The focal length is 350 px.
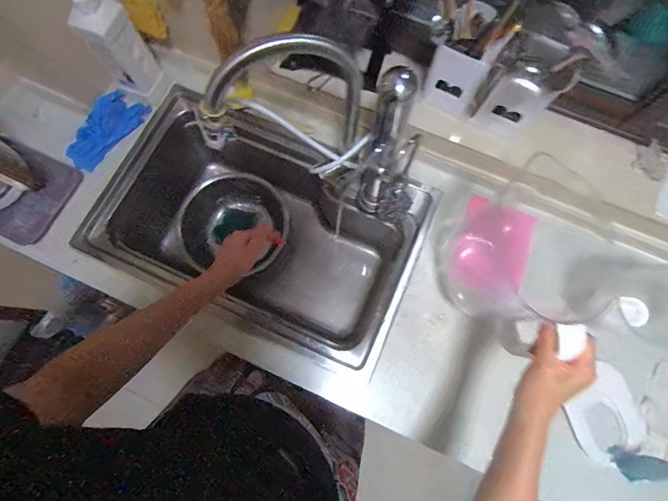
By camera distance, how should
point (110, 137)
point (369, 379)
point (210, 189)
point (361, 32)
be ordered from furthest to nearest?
1. point (210, 189)
2. point (110, 137)
3. point (369, 379)
4. point (361, 32)

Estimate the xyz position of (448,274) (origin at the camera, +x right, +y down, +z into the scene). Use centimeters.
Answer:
(23.2, 4.9, 71.1)

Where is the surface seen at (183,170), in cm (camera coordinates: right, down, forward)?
(-37.3, -19.9, 86.9)

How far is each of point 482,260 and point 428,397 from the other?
28.4cm

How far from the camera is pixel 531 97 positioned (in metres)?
0.63

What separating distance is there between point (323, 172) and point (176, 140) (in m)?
0.39

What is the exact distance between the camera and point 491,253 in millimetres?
687

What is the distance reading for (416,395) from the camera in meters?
0.67

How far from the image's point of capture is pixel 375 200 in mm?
715

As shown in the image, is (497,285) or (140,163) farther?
(140,163)

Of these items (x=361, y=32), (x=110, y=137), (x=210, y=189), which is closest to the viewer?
(x=361, y=32)

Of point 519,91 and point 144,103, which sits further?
point 144,103

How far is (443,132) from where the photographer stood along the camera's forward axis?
0.73 metres

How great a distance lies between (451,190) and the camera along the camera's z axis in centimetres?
77.1

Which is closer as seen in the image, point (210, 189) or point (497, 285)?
point (497, 285)

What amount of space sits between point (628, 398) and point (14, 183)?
1.24 meters

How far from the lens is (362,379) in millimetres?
677

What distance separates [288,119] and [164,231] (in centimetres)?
40.4

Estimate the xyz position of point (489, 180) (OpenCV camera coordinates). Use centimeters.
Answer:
(32.8, -14.7, 73.8)

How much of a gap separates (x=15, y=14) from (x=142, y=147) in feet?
0.92

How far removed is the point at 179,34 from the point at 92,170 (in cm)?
35.6

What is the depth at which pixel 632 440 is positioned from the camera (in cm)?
64.3

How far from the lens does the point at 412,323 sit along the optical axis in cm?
70.8
